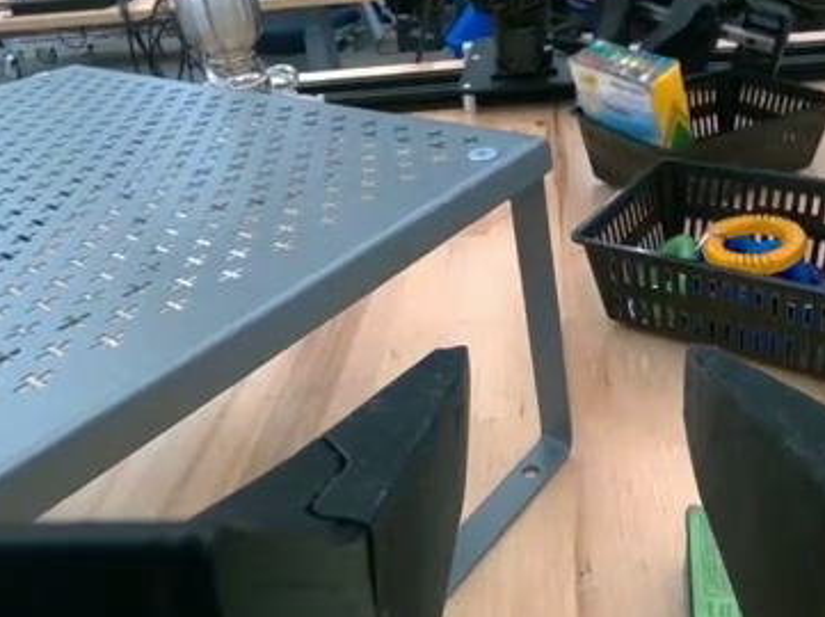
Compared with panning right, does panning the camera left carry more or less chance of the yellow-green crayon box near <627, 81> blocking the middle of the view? Less.
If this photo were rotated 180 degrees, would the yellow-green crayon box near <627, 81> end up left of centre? Yes.
